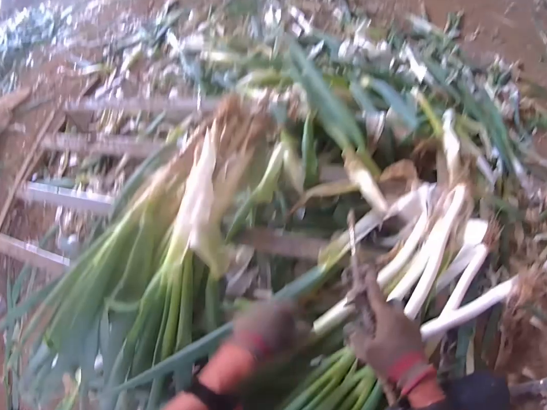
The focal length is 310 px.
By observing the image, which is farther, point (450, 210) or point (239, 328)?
point (450, 210)

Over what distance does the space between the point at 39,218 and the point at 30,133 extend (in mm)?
574

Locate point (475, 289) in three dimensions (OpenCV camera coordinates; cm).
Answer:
(57.7, 22.3, 73.1)

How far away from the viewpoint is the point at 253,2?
147.3cm

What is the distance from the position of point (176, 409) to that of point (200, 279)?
0.289 meters

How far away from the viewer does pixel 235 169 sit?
2.113 feet

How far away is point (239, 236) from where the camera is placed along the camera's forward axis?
0.810m

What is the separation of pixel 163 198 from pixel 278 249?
0.845ft

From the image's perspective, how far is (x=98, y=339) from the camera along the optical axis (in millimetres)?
492

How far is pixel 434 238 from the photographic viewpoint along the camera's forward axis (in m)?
0.530

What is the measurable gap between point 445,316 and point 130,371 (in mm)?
580

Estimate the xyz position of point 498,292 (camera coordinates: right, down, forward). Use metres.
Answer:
(0.385, 0.136, 0.414)

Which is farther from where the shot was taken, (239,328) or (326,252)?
(326,252)

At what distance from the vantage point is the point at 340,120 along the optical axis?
702mm

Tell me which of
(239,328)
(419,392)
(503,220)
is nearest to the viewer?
(419,392)

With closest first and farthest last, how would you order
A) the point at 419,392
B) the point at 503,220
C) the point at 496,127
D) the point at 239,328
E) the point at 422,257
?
1. the point at 419,392
2. the point at 239,328
3. the point at 422,257
4. the point at 503,220
5. the point at 496,127

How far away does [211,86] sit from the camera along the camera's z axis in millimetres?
1109

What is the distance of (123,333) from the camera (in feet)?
1.647

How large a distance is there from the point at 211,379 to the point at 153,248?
12.08 inches

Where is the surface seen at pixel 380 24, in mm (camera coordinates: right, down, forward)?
(577, -962, 1392)

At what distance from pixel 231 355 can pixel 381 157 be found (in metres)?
0.571

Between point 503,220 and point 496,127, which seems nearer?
point 503,220

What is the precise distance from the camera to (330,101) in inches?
28.58
